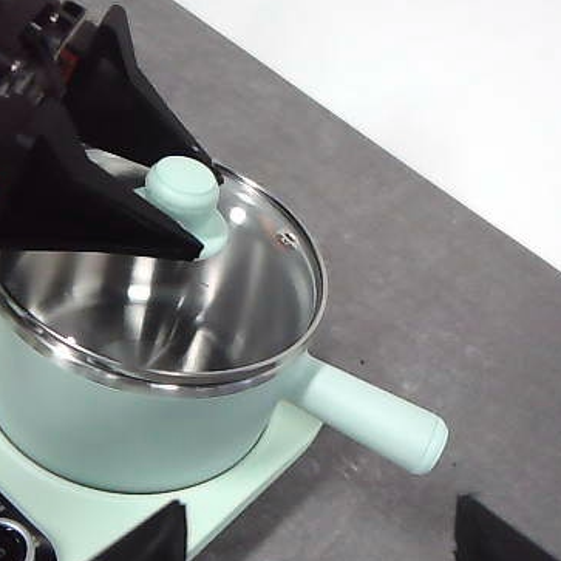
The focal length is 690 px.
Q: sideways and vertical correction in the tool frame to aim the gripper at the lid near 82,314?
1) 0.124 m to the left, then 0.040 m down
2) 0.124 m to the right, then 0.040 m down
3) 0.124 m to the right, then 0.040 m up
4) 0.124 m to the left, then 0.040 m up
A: 1
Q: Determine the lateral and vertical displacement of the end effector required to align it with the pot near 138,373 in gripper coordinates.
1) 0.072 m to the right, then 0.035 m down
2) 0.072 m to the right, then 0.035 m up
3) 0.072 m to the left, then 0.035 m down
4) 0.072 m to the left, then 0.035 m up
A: 3
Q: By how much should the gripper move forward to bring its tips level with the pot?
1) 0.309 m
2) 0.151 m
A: 2
